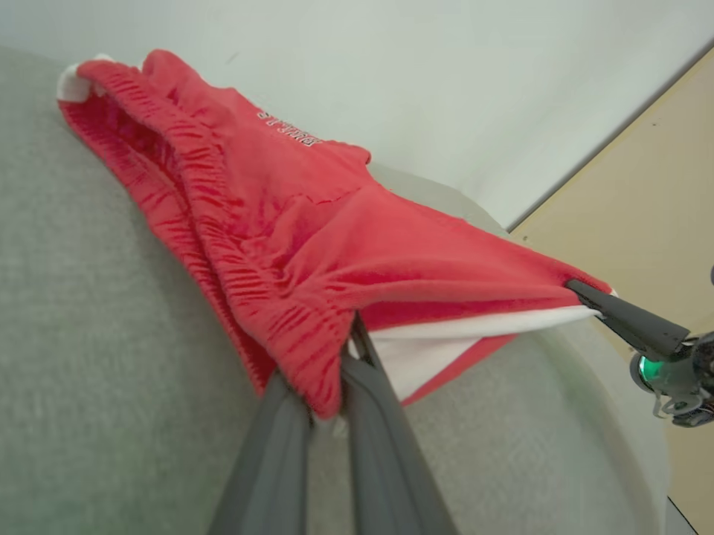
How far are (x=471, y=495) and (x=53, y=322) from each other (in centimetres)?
16.6

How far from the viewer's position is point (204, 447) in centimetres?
10.0

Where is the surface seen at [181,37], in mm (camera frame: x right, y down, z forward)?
(-187, -248, 363)

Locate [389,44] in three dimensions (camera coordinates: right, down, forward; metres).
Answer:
(0.046, -0.317, 0.514)

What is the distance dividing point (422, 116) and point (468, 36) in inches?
5.51

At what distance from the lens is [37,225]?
0.11 m

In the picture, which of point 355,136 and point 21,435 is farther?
point 355,136

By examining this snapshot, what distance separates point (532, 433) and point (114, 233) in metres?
0.23

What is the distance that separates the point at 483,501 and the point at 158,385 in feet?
0.45

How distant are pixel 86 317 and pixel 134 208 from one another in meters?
0.06

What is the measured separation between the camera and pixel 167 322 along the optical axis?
117 mm

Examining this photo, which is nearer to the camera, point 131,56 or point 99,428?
point 99,428

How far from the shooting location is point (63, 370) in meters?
0.09

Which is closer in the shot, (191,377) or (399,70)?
(191,377)

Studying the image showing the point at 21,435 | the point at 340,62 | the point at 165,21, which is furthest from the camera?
the point at 340,62

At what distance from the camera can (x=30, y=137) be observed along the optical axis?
0.447 ft

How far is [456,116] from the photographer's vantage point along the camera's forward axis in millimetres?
719

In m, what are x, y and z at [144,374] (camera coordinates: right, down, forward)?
(-0.063, 0.032, 0.102)

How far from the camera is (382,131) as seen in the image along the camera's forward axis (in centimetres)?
64.4

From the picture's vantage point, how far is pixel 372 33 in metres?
0.49

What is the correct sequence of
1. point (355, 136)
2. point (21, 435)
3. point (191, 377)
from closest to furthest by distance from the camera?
point (21, 435) < point (191, 377) < point (355, 136)

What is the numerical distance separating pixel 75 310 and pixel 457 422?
162 mm

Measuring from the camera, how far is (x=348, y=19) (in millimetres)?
454
